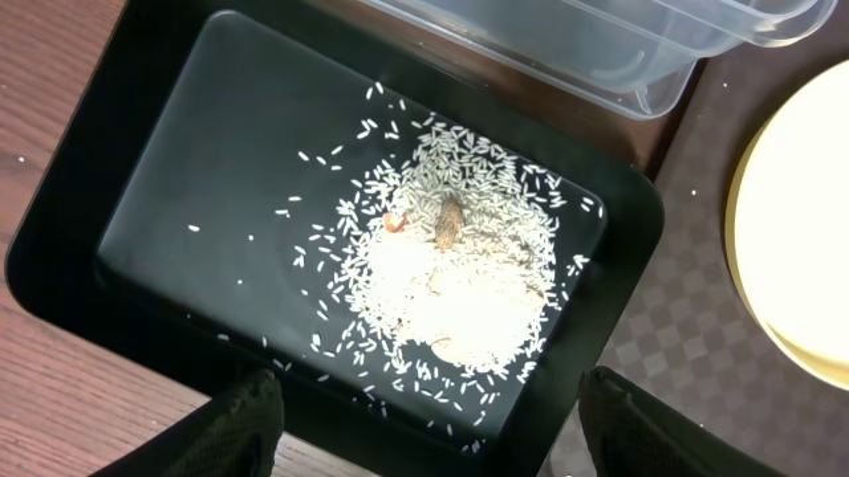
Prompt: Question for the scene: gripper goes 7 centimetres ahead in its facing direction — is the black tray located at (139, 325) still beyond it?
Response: yes

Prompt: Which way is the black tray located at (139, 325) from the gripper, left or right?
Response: The answer is left.

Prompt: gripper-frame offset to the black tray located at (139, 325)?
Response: Go 15.4 centimetres to the left, 7.0 centimetres down and 11.5 centimetres forward.

